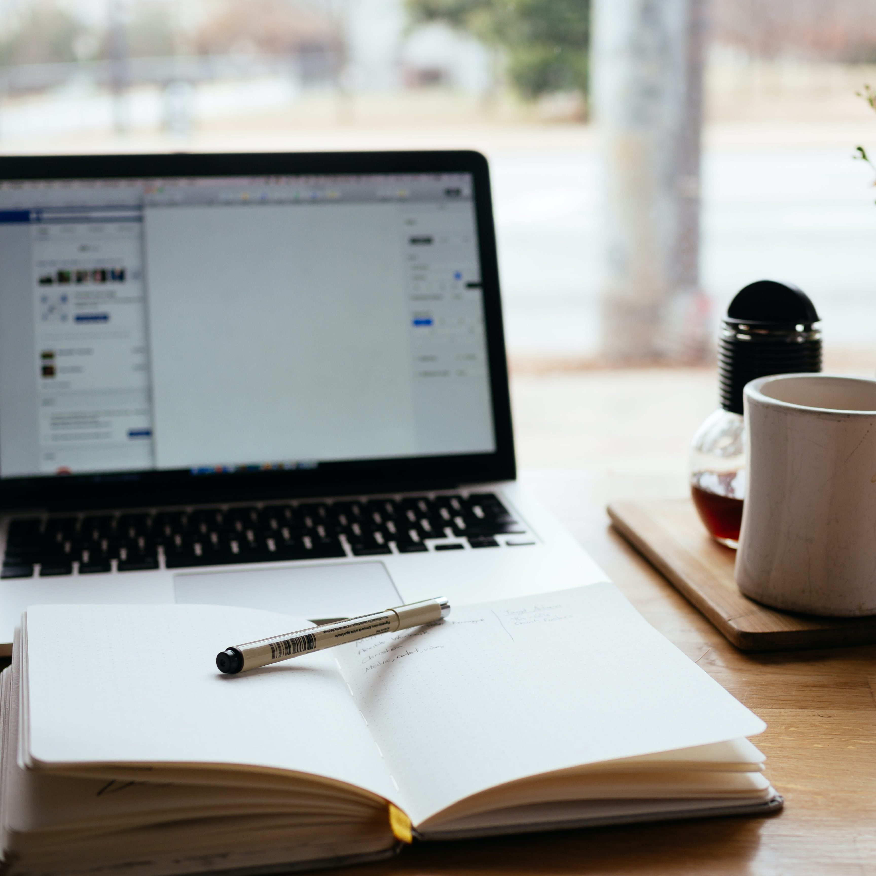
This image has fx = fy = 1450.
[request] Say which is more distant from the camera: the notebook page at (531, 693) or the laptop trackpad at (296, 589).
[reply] laptop trackpad
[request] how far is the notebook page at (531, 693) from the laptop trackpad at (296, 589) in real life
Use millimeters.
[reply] 164
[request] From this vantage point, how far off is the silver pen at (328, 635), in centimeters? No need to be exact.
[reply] 56
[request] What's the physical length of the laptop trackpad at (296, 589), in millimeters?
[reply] 104
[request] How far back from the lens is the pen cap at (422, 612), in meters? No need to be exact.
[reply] 0.60
